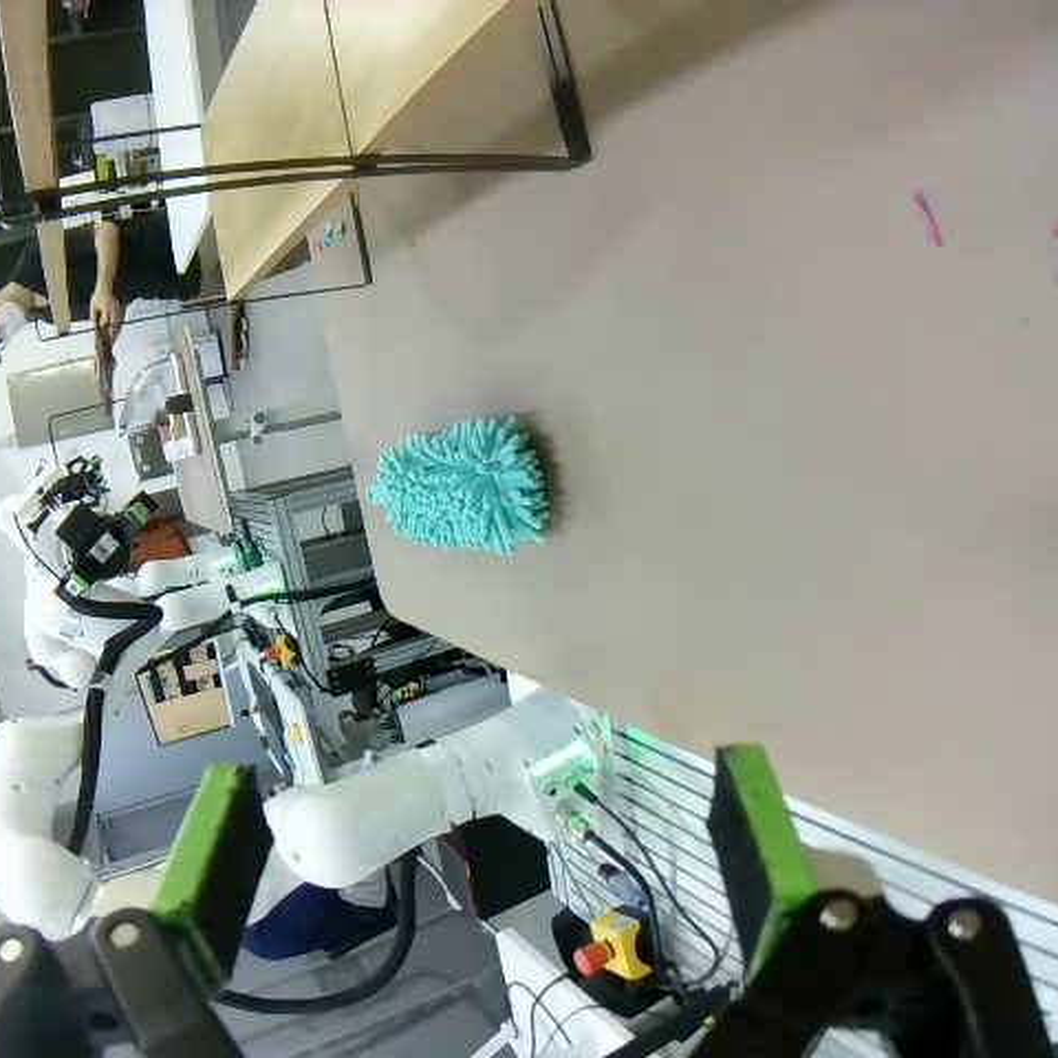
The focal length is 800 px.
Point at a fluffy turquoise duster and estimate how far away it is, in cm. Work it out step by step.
Position in the image: (461, 486)
Opposite edges: (445, 431), (464, 546)
Size in pixels = sqrt((464 - 445)^2 + (546 - 431)^2) = 117 px
True size: about 10.1 cm
Distance from the camera = focal length * true size / size in pixels = 800 * 10.1 / 117 = 69.1 cm
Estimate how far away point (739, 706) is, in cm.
48.7
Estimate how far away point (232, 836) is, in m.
0.12
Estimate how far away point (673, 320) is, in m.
0.45
